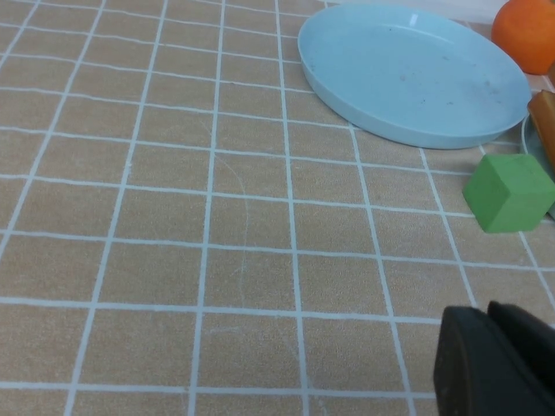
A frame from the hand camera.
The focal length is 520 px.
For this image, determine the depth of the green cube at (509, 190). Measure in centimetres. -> 29.2
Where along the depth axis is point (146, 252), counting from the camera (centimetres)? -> 26.0
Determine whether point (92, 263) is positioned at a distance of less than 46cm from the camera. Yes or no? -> yes
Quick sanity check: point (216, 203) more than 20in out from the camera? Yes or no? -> no
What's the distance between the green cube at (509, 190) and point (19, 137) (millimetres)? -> 279
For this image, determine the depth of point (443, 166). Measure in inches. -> 13.9
